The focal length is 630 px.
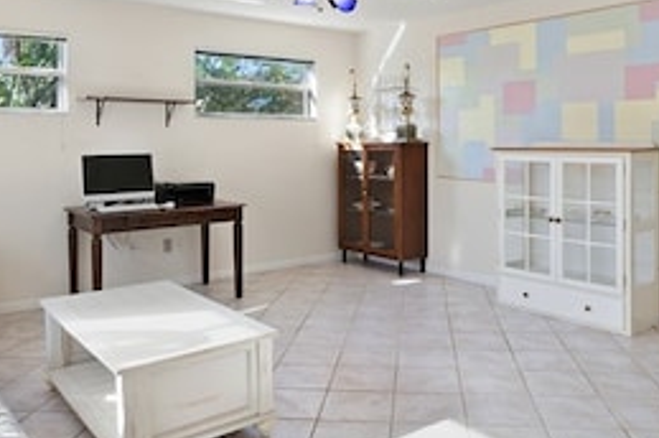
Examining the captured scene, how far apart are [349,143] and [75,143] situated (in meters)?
2.45

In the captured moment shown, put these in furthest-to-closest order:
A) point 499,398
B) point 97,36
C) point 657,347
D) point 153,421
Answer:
point 97,36, point 657,347, point 499,398, point 153,421

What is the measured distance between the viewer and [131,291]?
3478mm

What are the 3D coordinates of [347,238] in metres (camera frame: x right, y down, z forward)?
(0.20, 0.14, 6.30)

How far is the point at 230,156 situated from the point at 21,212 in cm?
172

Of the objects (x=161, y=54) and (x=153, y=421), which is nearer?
(x=153, y=421)

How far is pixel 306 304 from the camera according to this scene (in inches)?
191

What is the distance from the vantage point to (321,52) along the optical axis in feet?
19.9

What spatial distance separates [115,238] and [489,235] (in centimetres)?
301

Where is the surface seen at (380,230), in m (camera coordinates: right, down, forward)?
(0.50, 0.06, 5.96)

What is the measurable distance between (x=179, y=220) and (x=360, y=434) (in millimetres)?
2459

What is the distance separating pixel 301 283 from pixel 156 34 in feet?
7.87

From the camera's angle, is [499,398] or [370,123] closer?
[499,398]

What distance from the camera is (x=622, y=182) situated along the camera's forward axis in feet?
12.8

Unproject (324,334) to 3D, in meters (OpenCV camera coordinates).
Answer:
(-0.01, 0.69, 4.13)

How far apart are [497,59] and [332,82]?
1.81m

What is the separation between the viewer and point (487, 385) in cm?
329

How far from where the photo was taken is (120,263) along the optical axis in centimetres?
513

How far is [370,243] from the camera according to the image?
6.04m

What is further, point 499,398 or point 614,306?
point 614,306

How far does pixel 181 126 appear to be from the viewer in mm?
5376

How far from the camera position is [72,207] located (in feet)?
15.9

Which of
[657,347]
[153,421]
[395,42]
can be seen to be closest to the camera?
[153,421]
